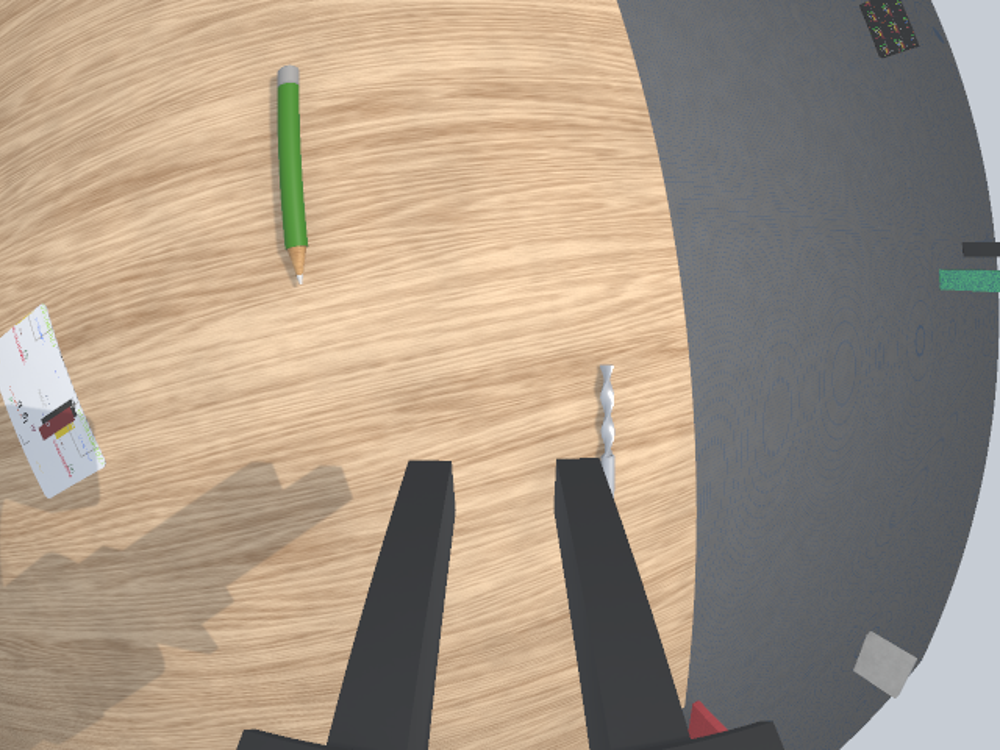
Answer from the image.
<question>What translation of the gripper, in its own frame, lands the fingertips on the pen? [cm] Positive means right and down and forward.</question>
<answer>-8.6, -8.5, 8.9</answer>
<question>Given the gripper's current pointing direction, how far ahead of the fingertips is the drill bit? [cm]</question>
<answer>10.5</answer>
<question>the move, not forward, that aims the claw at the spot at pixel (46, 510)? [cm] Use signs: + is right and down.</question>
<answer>-24.1, 5.5</answer>
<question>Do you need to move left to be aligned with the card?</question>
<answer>Yes.</answer>
